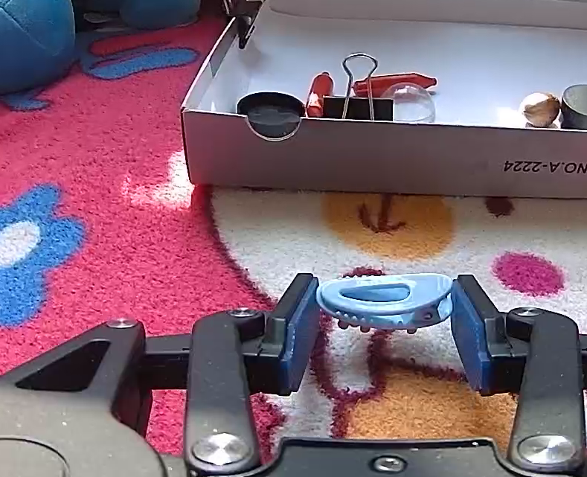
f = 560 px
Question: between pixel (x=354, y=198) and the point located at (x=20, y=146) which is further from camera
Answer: the point located at (x=20, y=146)

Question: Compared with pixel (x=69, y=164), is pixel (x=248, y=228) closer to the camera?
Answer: yes

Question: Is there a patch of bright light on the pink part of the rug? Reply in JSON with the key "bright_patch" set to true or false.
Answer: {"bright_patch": true}

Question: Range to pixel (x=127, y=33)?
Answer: about 38.8 cm

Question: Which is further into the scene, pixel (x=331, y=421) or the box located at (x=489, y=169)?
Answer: the box located at (x=489, y=169)

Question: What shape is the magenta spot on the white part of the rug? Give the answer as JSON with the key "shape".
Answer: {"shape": "oval"}

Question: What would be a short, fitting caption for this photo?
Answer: Gripper holding an object above a colourful rug

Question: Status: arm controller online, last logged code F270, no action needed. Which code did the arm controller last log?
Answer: The arm controller last logged code F270.

